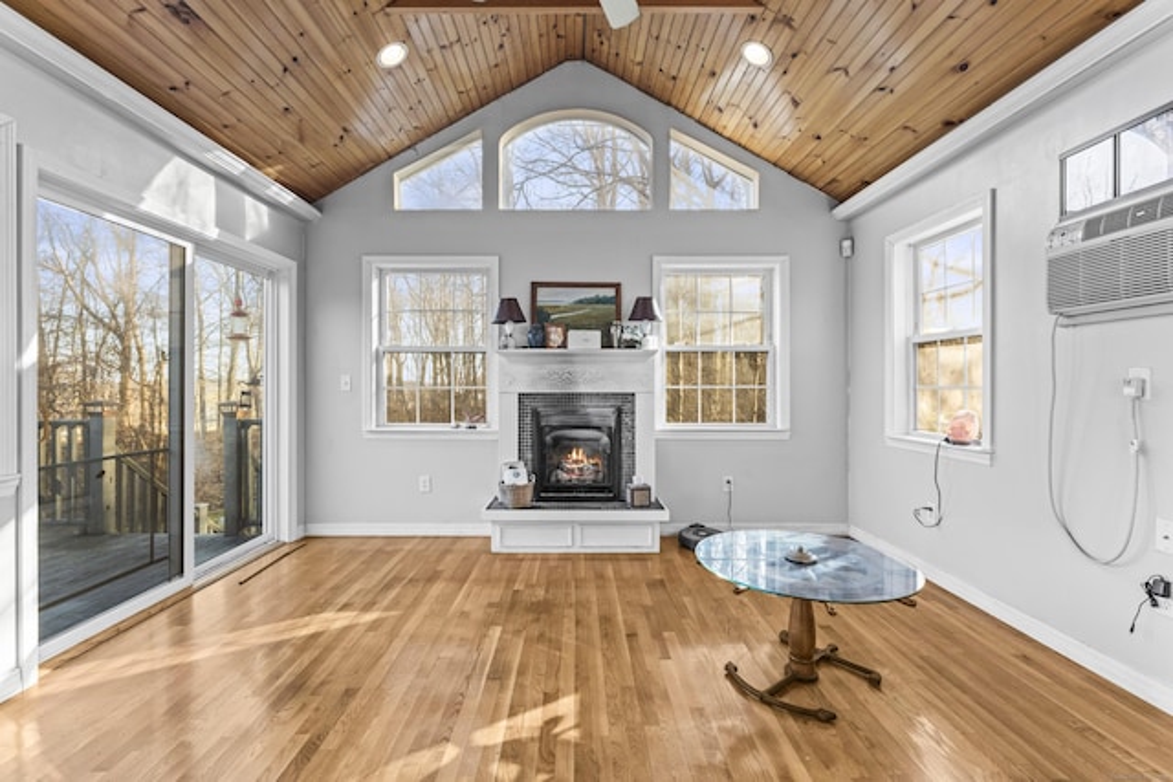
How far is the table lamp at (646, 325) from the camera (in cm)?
442.6
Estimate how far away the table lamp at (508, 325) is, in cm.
444.5
